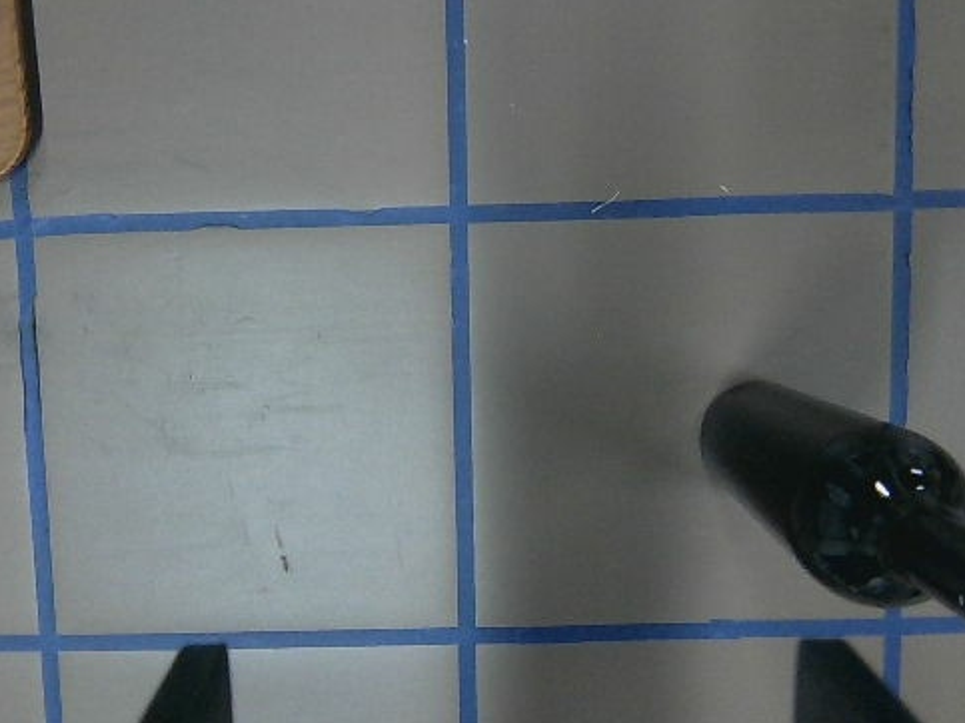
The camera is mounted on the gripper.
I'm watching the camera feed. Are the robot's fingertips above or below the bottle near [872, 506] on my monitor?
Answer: below
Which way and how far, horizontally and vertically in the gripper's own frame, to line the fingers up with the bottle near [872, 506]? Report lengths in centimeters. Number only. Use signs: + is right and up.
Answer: +15.0, -2.7
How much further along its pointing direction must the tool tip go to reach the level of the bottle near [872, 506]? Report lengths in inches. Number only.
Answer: 7.1
